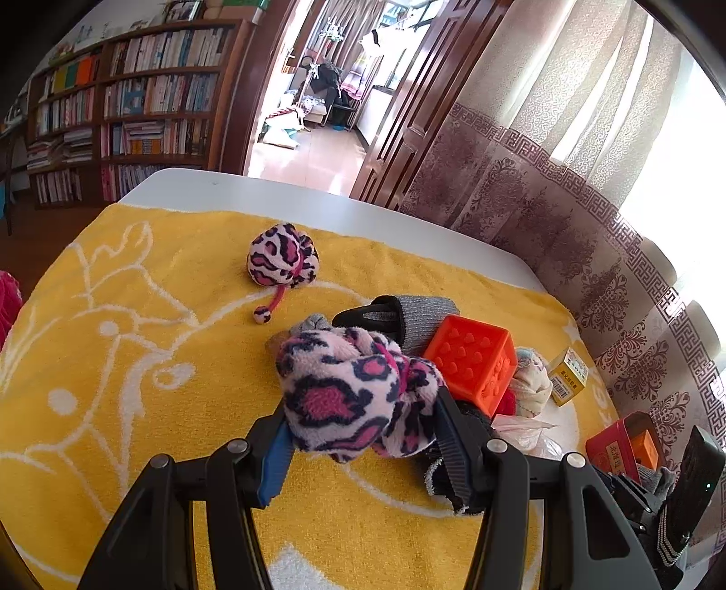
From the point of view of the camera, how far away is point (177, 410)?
0.138 meters

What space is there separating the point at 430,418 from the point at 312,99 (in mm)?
4392

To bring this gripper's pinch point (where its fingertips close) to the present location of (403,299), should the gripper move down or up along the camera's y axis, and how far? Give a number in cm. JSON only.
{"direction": "up", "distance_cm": 4.9}

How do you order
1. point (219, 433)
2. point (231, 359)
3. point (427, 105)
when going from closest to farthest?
point (219, 433) → point (231, 359) → point (427, 105)

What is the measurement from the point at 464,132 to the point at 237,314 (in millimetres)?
807

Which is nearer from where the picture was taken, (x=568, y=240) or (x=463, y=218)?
(x=568, y=240)

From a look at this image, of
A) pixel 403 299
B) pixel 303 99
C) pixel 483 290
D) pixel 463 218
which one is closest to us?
pixel 403 299

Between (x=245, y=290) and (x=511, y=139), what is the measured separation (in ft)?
1.917

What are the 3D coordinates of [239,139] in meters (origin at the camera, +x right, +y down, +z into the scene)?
(-0.712, -1.004, 1.193)

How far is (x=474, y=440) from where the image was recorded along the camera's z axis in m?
0.078

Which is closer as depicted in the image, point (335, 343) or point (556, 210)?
point (335, 343)

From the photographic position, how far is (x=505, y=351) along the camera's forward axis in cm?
18.2

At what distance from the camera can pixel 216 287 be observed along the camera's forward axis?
8.33 inches

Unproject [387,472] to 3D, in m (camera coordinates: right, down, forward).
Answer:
(0.013, 0.100, 0.164)

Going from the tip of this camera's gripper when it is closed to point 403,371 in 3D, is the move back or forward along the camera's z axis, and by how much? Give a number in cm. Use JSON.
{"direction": "back", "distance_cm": 2.5}

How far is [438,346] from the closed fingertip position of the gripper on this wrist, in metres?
0.083

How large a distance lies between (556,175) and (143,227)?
0.726 meters

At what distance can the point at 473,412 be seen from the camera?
0.531ft

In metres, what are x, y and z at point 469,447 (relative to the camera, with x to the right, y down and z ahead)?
(0.031, 0.039, 0.075)

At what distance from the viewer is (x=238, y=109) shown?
1.042m

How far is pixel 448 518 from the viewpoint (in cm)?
15.1

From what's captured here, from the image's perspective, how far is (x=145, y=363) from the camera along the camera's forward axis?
0.145 meters

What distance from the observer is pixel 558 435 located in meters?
0.240

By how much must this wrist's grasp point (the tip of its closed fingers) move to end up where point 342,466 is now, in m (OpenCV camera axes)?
(-0.016, 0.057, 0.027)

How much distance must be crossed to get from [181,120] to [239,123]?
1.101 ft

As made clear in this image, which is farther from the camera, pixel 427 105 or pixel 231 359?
pixel 427 105

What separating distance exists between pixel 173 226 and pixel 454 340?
30.0 cm
